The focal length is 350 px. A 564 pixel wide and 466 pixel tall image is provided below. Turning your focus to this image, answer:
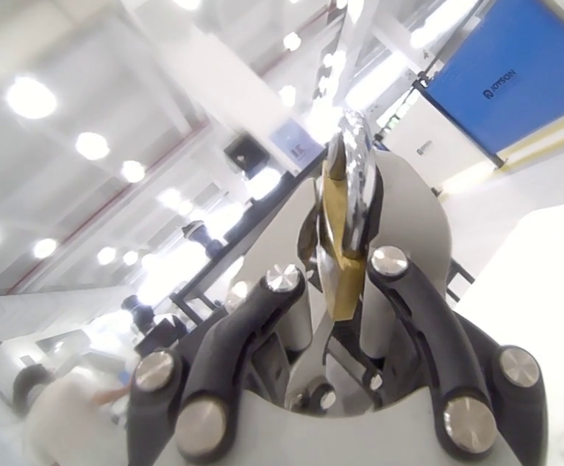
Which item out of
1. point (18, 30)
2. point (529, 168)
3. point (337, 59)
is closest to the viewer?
point (18, 30)

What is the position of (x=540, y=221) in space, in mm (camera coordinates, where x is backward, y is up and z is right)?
(-575, 16, 471)

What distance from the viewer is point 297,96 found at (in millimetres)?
5017

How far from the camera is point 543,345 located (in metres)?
0.380

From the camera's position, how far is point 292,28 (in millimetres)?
3934

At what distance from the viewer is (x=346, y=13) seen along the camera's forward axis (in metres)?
4.162

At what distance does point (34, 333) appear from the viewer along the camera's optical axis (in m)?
4.483

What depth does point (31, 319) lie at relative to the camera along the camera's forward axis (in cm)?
442.4

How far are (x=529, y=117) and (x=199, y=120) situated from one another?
3.557 metres

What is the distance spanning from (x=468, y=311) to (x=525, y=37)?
7.493ft

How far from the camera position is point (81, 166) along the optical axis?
3709 millimetres

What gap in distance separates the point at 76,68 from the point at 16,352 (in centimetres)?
330.1

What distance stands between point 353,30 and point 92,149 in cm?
331.7

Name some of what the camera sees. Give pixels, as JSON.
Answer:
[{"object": "silver shackle", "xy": [357, 158]}]

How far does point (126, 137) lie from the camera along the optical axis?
380.9 cm

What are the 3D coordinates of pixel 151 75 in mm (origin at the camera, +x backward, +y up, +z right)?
(-3291, 1427, -1191)

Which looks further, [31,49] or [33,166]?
[33,166]

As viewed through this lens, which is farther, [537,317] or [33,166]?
[33,166]
